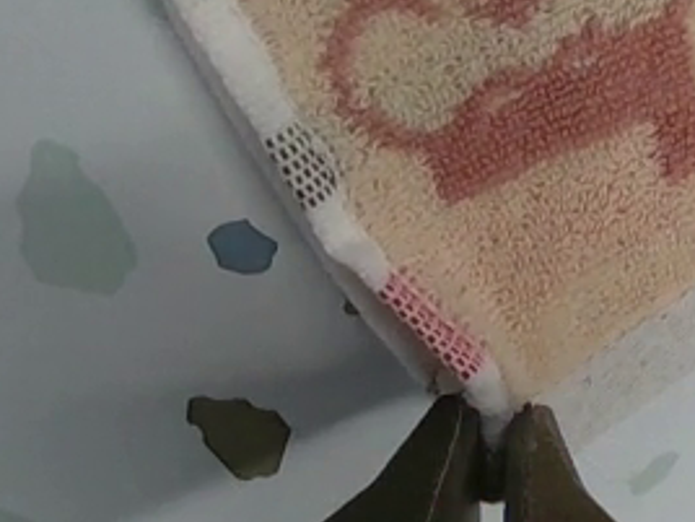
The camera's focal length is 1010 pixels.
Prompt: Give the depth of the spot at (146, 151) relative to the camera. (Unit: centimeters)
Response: Maybe 13.2 centimeters.

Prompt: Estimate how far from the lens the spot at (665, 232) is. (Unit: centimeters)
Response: About 15.8 centimeters from the camera.

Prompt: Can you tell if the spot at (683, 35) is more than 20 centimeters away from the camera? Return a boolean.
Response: False

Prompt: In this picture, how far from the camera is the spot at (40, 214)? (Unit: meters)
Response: About 0.131 meters from the camera.

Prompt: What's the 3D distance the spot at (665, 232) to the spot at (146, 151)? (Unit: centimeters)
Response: Straight line: 8.0 centimeters.

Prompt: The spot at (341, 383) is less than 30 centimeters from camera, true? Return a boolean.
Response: True

